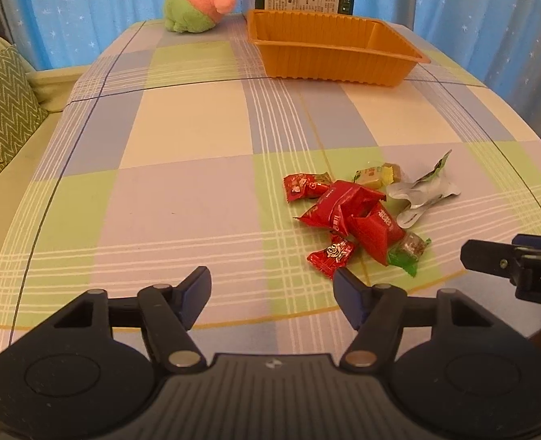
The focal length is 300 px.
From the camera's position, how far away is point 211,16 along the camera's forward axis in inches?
19.60

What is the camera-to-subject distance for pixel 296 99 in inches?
14.85

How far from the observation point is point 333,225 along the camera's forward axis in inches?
8.97

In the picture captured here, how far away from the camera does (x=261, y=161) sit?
0.301 metres

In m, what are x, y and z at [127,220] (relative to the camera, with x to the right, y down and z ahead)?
(-0.127, 0.002, 0.248)

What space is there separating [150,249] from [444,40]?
1.054m

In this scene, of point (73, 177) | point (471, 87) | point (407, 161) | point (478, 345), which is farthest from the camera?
point (471, 87)

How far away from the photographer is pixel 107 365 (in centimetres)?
5.4

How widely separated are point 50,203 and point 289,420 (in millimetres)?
315

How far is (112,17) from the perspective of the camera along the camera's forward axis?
79.3 centimetres

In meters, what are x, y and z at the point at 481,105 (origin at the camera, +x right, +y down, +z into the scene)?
(0.383, -0.200, 0.420)

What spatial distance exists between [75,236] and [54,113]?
106.3cm

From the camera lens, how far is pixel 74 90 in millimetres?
387

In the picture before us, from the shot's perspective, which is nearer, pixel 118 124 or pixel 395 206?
pixel 395 206

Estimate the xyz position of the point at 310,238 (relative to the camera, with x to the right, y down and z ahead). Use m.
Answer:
(0.033, 0.016, 0.247)

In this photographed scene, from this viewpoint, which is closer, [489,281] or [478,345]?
[478,345]

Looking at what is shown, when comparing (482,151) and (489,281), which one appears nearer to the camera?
(489,281)

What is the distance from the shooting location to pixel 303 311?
20.9 centimetres

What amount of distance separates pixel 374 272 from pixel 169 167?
21.7 centimetres

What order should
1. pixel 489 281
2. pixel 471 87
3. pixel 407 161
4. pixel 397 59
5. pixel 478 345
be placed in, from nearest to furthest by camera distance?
pixel 478 345 < pixel 489 281 < pixel 407 161 < pixel 397 59 < pixel 471 87

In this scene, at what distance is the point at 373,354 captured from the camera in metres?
0.063

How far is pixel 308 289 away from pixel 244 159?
5.87 inches

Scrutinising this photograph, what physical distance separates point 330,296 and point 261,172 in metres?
0.138
